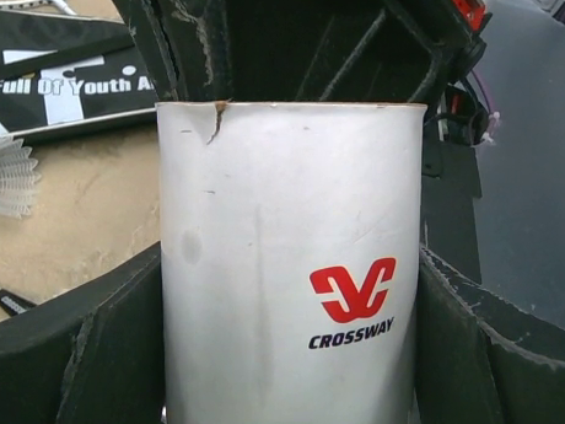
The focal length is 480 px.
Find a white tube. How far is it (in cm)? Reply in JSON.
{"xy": [290, 202], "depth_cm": 8.8}
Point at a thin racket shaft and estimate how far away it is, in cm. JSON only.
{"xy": [14, 304], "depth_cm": 32.4}
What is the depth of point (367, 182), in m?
0.09
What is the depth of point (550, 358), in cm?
6.3
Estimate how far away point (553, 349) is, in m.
0.07
